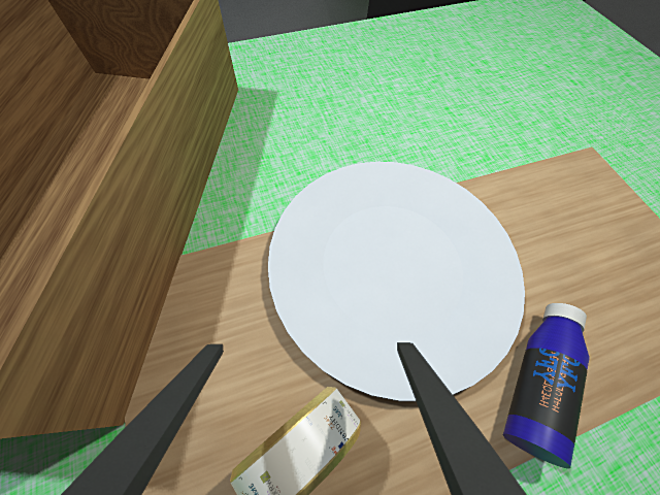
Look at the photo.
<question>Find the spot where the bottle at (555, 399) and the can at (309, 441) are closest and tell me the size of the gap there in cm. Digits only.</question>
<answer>11.6</answer>
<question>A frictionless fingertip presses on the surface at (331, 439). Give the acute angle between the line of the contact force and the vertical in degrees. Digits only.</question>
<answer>29</answer>
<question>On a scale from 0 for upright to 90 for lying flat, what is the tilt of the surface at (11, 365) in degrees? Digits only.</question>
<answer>0</answer>
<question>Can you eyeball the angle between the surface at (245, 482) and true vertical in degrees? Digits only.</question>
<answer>46</answer>
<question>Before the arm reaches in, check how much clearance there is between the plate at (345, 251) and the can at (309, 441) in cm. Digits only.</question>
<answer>1.3</answer>
